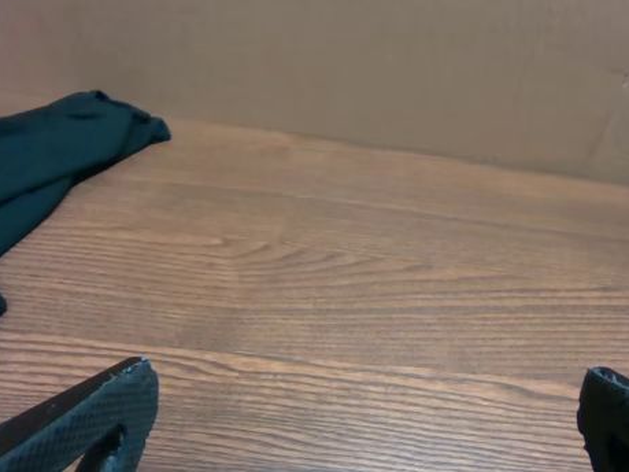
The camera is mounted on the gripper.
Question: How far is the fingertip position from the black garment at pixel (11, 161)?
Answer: 43.0 cm.

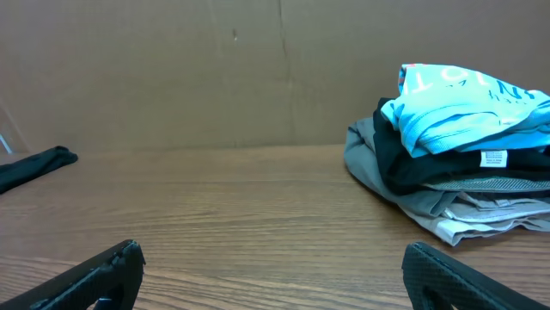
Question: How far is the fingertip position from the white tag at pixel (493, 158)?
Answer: 31.6 cm.

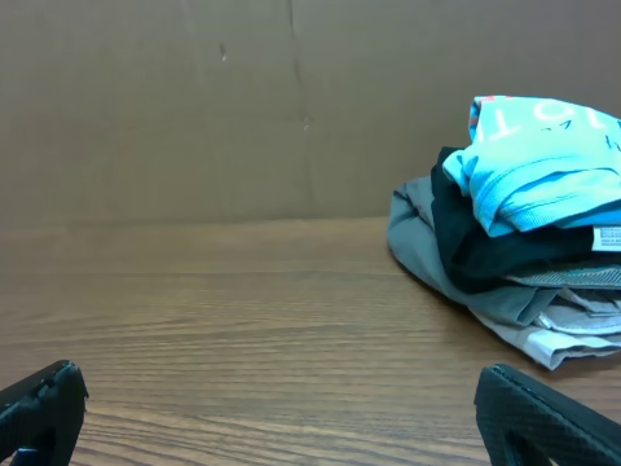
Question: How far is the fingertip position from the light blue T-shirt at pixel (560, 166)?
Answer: 32.5 cm.

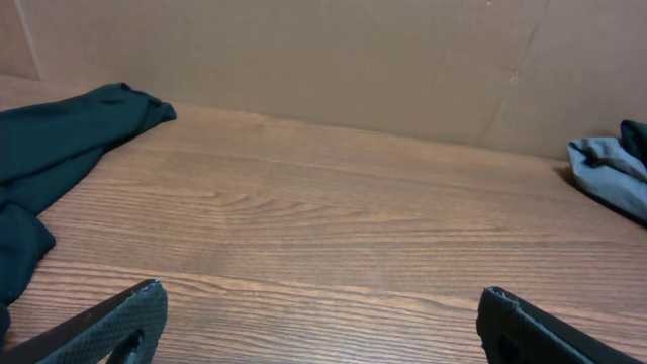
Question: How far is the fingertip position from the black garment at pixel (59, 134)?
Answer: 43.1 cm.

